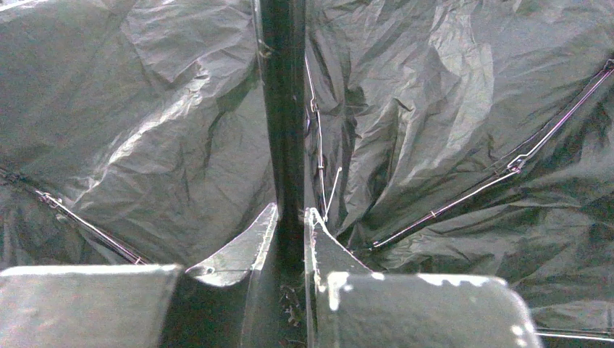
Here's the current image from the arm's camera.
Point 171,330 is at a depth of 3.1 cm.
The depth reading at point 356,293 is 3.2 cm.
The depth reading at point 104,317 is 3.0 cm.
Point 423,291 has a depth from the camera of 3.2 cm.
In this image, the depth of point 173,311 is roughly 3.1 cm.
